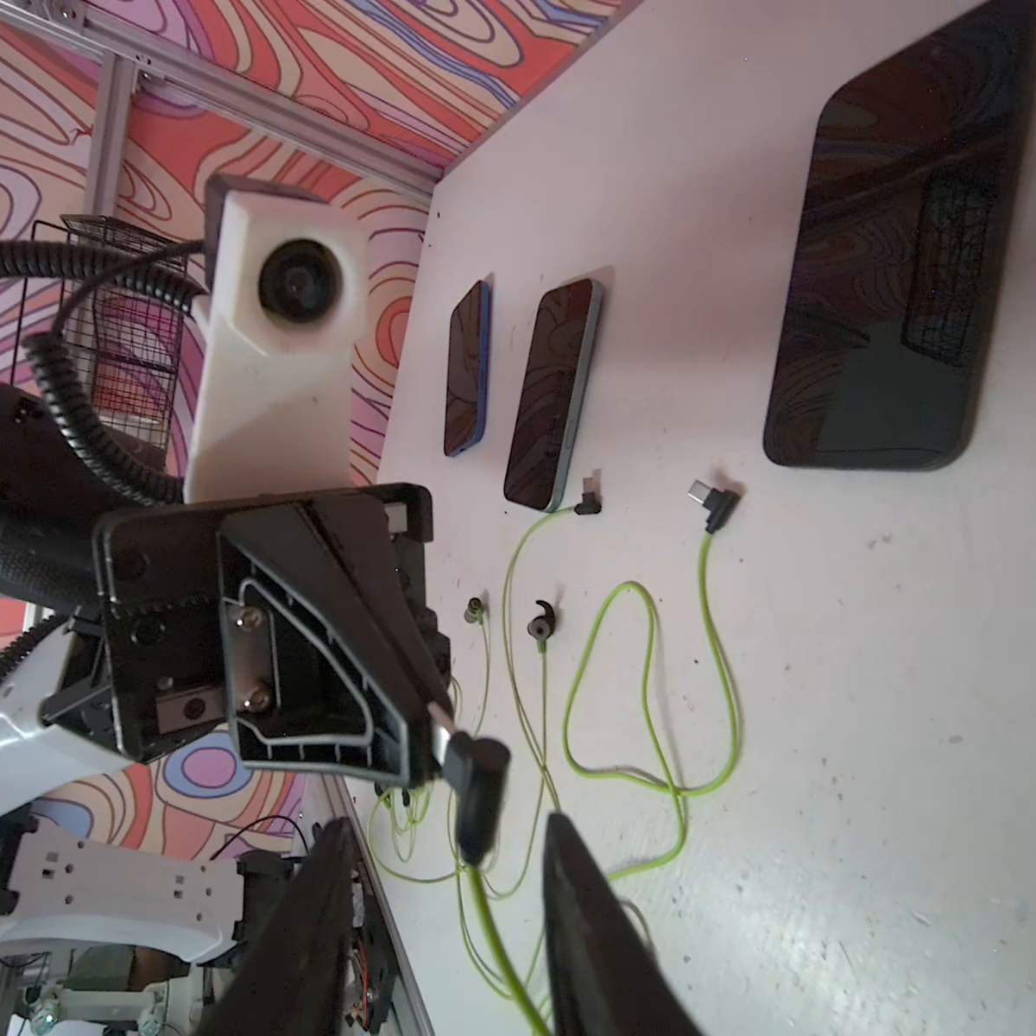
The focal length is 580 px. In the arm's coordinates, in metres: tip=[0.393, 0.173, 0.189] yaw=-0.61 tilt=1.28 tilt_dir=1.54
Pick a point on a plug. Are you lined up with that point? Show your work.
Plug: pixel (474, 781)
Where the gripper would land if lowered straight down: (990, 847)
Gap right in the image: about -0.002 m
Gap up in the image: about 0.010 m
Image right, in the arm's axes = (cos(yaw), sin(yaw)) = (cos(-0.61), sin(-0.61)) = (0.820, -0.573)
Image up, in the arm's axes = (-sin(yaw), cos(yaw)) = (0.573, 0.820)
Move = gap right * image right + gap up * image up = -0.002 * (0.820, -0.573) + 0.010 * (0.573, 0.820) = (0.004, 0.009) m
Target = tip + move = (0.393, 0.173) + (0.004, 0.009) = (0.397, 0.182) m
Distance to move = sqrt(0.004^2 + 0.009^2) = 0.010 m
Lined up (within 0.02 m)? 0.010 < 0.02, so yes
